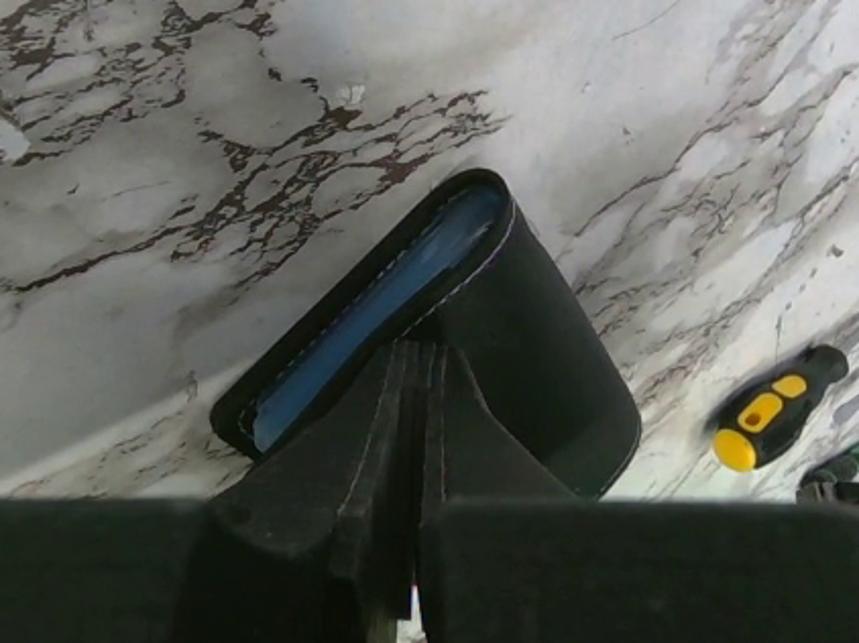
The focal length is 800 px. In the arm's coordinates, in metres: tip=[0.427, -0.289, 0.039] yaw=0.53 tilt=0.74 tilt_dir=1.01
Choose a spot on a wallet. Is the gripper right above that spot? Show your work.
Wallet: pixel (552, 344)
Spot straight below the gripper: (360, 313)
Error right in the picture ≈ 0.036 m
Error up in the picture ≈ -0.013 m
Picture right, in the arm's axes = (cos(yaw), sin(yaw)) = (cos(0.53), sin(0.53)) = (0.863, 0.506)
Picture up, in the arm's axes = (-sin(yaw), cos(yaw)) = (-0.506, 0.863)
Move = error right · picture right + error up · picture up = 0.036 · (0.863, 0.506) + (-0.013) · (-0.506, 0.863) = (0.038, 0.007) m
Goal = tip + move = (0.427, -0.289) + (0.038, 0.007) = (0.465, -0.282) m
Distance to move = √(0.038² + 0.007²) = 0.039 m
Lined up (within 0.02 m)? 0.039 ≥ 0.02, so no
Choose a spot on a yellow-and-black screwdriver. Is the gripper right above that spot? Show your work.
Yellow-and-black screwdriver: pixel (776, 405)
Spot straight below the gripper: (360, 313)
Error right in the picture ≈ 0.177 m
Error up in the picture ≈ -0.118 m
Picture right, in the arm's axes = (cos(yaw), sin(yaw)) = (cos(0.53), sin(0.53)) = (0.863, 0.506)
Picture up, in the arm's axes = (-sin(yaw), cos(yaw)) = (-0.506, 0.863)
Move = error right · picture right + error up · picture up = 0.177 · (0.863, 0.506) + (-0.118) · (-0.506, 0.863) = (0.212, -0.012) m
Goal = tip + move = (0.427, -0.289) + (0.212, -0.012) = (0.639, -0.301) m
Distance to move = √(0.212² + (-0.012)²) = 0.212 m
Lined up (within 0.02 m)? 0.212 ≥ 0.02, so no
